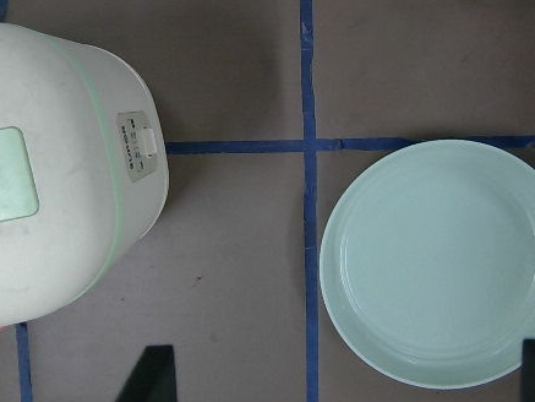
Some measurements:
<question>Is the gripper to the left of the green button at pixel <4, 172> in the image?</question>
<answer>No</answer>
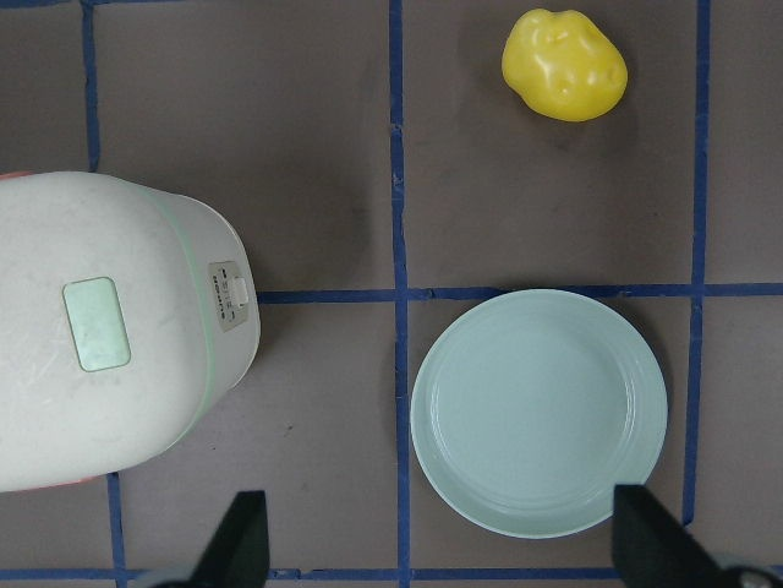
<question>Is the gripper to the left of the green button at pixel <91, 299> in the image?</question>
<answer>No</answer>
